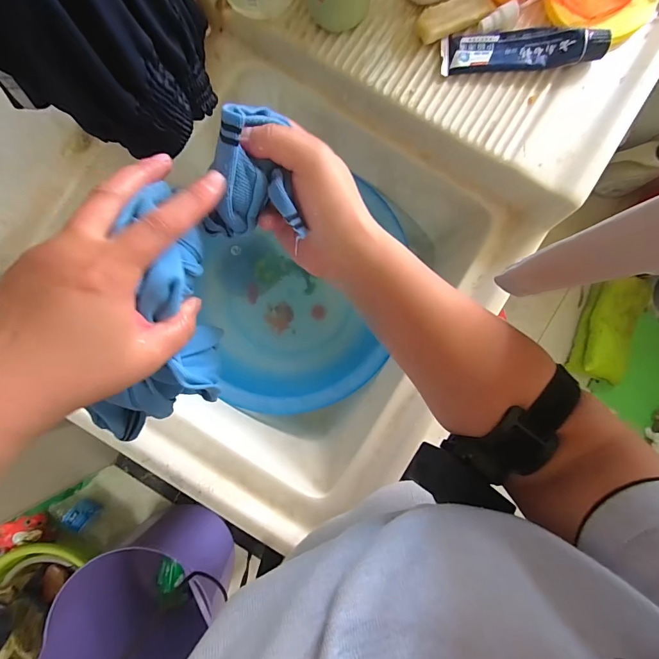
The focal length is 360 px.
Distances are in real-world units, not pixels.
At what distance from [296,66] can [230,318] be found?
365mm

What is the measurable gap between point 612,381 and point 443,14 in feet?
4.605

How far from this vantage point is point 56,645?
0.839 m

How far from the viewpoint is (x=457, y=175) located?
1.397 ft

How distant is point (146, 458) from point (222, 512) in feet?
0.333

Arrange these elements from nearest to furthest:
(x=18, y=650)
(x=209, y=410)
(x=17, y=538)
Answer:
(x=209, y=410) < (x=18, y=650) < (x=17, y=538)

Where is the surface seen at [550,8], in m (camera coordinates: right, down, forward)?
(0.237, -0.344, 0.380)

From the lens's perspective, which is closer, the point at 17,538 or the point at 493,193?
the point at 493,193

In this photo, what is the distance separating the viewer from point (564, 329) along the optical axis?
1.318m

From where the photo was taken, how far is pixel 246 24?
41.4 cm

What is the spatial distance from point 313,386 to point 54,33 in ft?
1.362

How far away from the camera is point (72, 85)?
8.37 inches

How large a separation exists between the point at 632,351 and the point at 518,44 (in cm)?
138.1

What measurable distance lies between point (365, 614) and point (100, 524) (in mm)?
1291

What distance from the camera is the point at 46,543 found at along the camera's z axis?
42.01 inches

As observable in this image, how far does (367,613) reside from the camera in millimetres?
185

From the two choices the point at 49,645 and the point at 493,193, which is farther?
the point at 49,645

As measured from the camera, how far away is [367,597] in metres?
0.191

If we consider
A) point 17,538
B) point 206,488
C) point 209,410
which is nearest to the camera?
point 206,488

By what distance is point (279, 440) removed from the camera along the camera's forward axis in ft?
1.570

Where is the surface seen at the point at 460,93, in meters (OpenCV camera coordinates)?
(0.143, -0.257, 0.387)

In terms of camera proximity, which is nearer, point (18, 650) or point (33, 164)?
point (33, 164)

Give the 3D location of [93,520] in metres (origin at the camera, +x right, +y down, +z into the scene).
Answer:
(-0.745, 0.602, 1.121)
